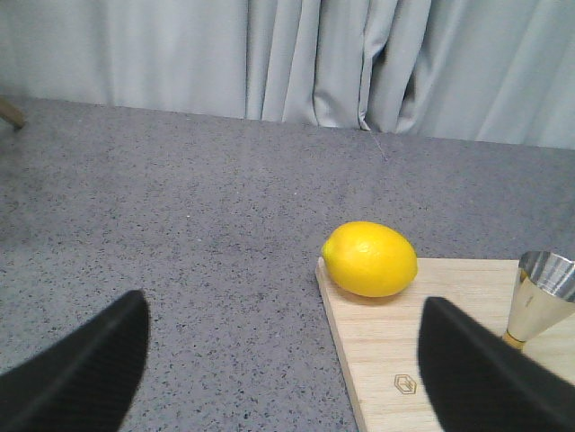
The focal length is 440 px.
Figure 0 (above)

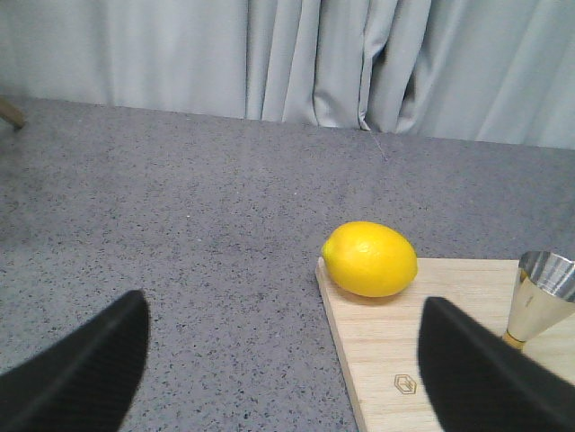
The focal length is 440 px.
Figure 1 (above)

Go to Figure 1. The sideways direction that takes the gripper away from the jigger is left.
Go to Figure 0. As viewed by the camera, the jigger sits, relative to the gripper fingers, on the right.
